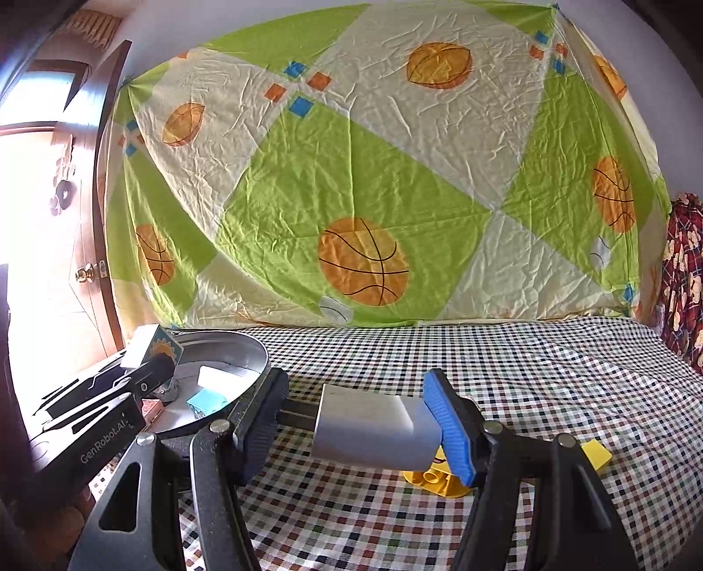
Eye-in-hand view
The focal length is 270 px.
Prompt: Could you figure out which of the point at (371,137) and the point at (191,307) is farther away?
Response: the point at (191,307)

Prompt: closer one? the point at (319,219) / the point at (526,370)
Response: the point at (526,370)

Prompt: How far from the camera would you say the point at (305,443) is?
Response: around 9.1 inches

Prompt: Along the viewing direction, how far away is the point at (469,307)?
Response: around 18.1 inches

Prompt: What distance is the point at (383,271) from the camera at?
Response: around 18.1 inches

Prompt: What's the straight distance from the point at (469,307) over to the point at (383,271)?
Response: around 6.7 inches

